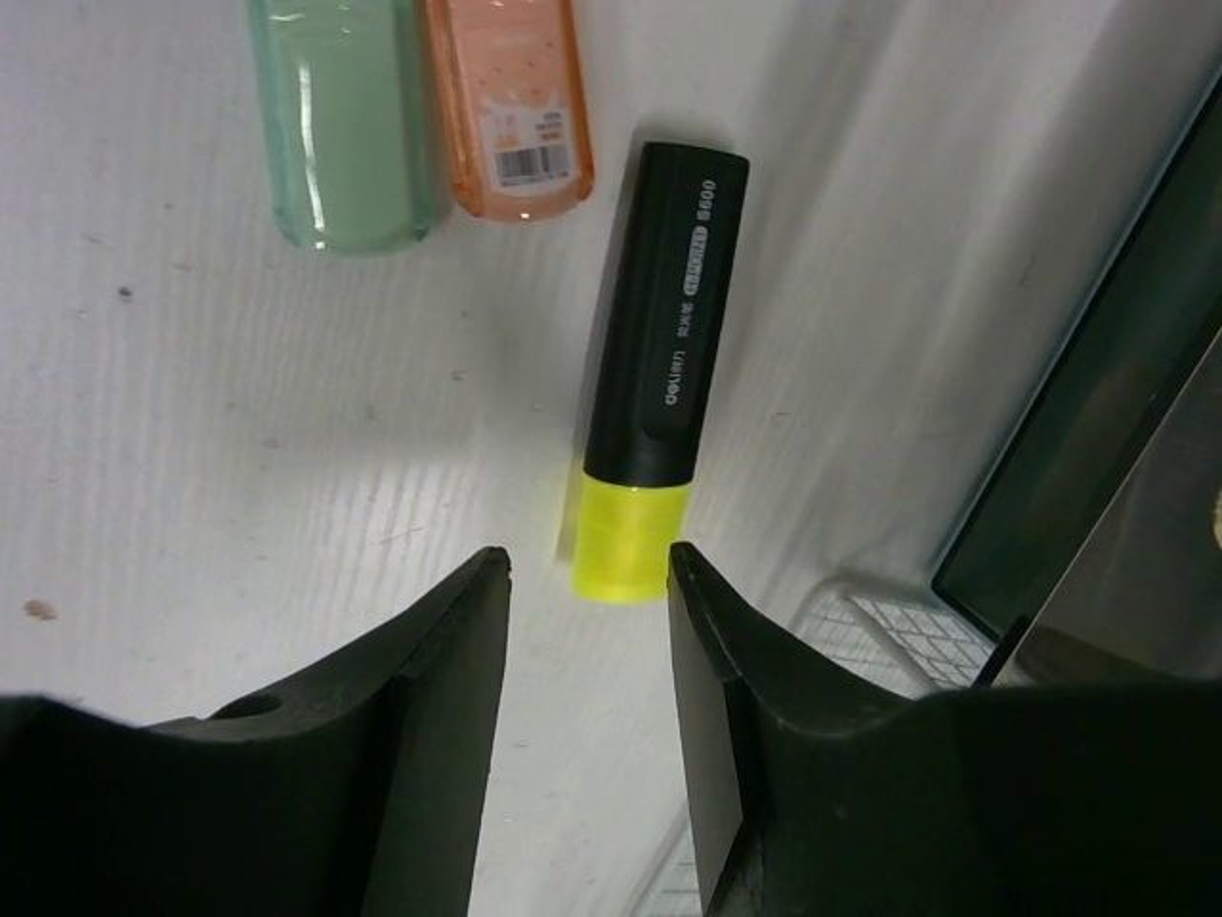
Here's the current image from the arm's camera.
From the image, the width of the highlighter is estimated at 28 millimeters.
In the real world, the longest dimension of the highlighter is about 104 millimeters.
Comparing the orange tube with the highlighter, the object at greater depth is the highlighter.
